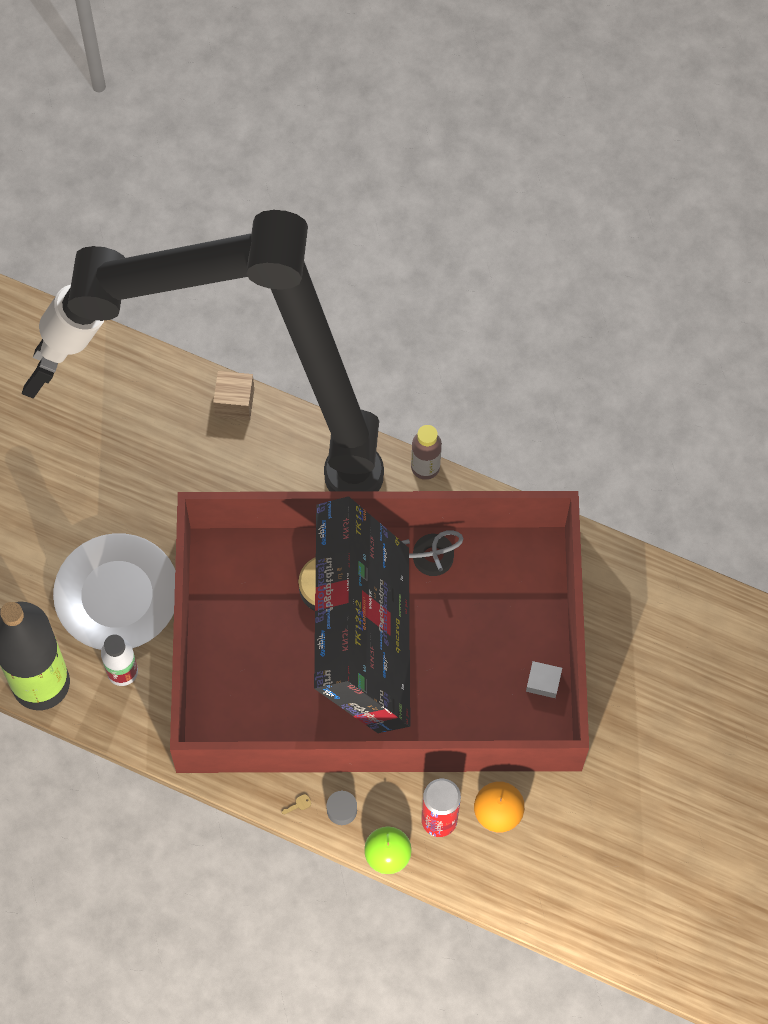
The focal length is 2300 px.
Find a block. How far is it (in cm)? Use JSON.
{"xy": [544, 679], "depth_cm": 343.6}
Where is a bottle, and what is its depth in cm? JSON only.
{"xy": [119, 660], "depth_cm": 336.5}
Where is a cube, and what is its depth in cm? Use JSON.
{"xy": [233, 395], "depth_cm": 357.7}
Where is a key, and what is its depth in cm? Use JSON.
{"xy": [299, 804], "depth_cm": 338.3}
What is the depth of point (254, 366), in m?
4.566
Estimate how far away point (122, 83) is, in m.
4.813
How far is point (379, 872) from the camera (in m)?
3.321
